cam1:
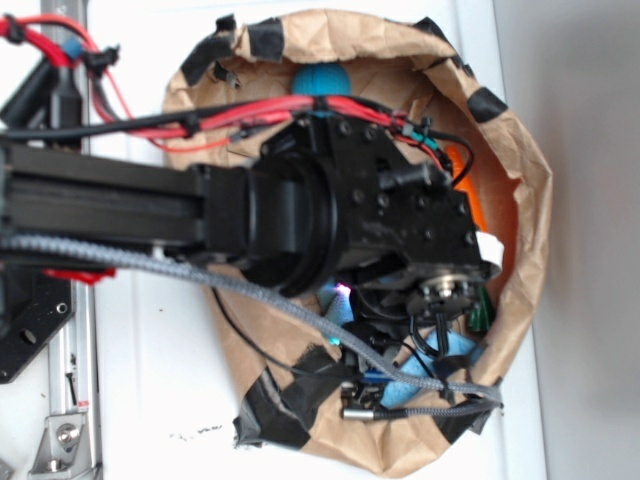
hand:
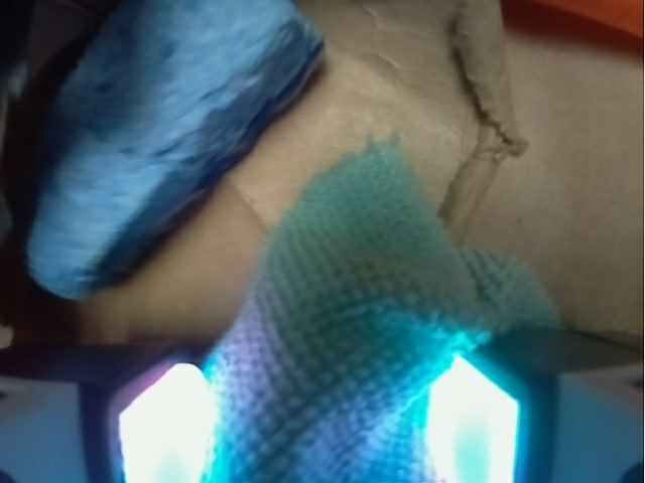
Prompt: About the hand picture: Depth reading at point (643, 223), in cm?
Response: 7.4

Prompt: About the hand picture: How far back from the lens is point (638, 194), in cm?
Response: 7.4

